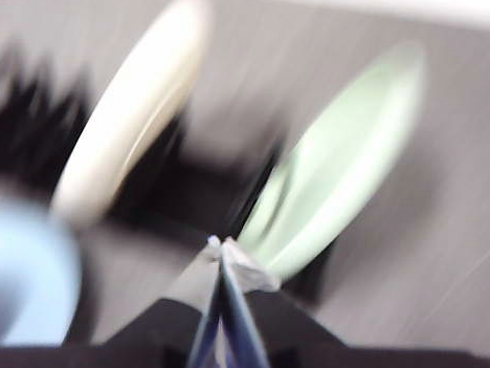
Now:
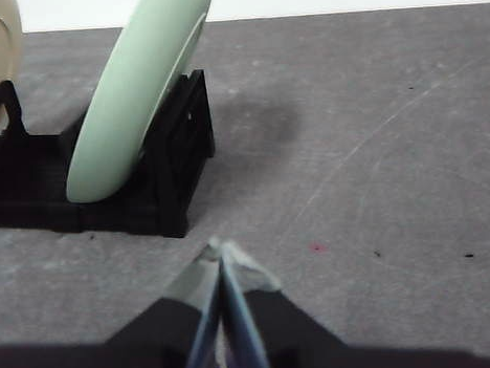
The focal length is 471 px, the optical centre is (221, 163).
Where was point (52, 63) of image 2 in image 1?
hidden
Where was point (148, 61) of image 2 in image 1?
[345, 221]
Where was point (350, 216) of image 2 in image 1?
[476, 331]
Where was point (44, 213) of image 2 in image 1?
hidden
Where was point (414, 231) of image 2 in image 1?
out of view
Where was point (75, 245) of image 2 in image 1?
hidden
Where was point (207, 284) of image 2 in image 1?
on the gripper
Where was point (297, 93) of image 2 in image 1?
[447, 147]
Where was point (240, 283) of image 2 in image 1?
on the gripper
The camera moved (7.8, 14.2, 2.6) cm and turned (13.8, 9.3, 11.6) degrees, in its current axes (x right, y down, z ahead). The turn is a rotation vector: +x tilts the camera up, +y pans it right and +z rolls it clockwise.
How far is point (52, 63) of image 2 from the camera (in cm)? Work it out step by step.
In image 1: hidden, so can't triangulate
Estimated depth ~ 67.0 cm
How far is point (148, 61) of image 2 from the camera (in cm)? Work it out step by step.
In image 1: (345, 221)
Lens distortion: small
Corrected for the turn = (345, 221) rotated by (-13.8, -9.3, -11.6) degrees = (291, 318)
Disparity in y = 318 - 61 = 257 px
Pixels from centre = 318 - 163 = 155 px
Depth = (focal length * move down - pixels from centre * move ahead) / disparity = (471 * 14.2 - 155 * 2.6) / 257 = (6688.2 - 403) / 257 = 6285.2 / 257 = 24.5 cm
